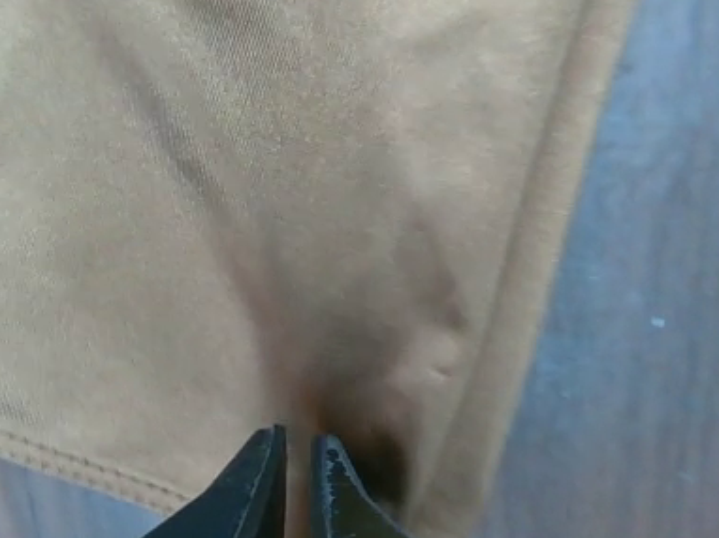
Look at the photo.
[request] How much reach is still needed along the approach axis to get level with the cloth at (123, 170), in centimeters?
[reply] About 4.3 cm.
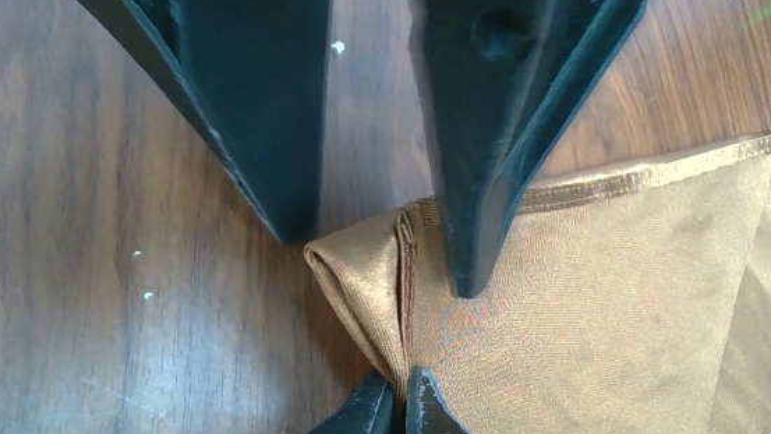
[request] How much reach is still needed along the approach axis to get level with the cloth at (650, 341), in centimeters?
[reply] About 4.1 cm.
